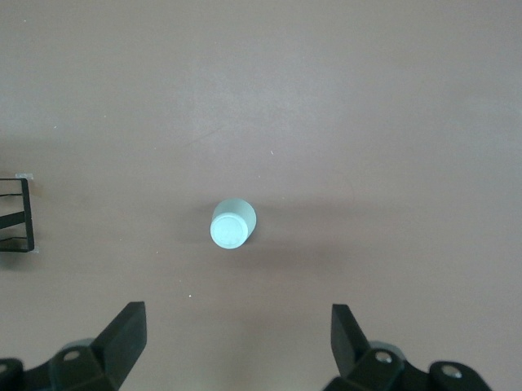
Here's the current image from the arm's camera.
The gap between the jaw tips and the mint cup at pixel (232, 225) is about 30.8 cm.
